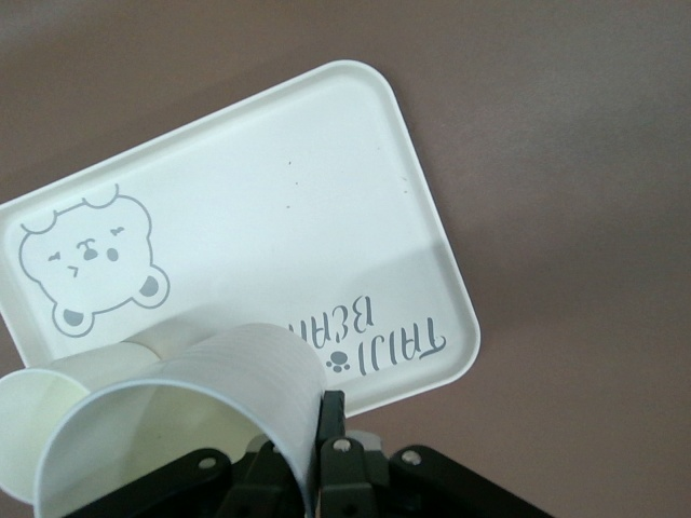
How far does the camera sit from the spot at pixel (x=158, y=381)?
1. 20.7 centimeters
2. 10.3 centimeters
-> 2.
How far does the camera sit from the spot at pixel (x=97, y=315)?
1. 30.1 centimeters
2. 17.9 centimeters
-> 1.
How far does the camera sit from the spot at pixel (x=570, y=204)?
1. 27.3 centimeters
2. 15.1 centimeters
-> 1.
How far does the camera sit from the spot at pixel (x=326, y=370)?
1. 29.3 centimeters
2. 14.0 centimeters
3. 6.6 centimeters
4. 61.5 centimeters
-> 1.
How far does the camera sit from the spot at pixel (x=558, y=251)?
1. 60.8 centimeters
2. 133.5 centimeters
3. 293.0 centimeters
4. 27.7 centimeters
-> 4.
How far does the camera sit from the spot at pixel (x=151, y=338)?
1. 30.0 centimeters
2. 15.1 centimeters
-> 1.
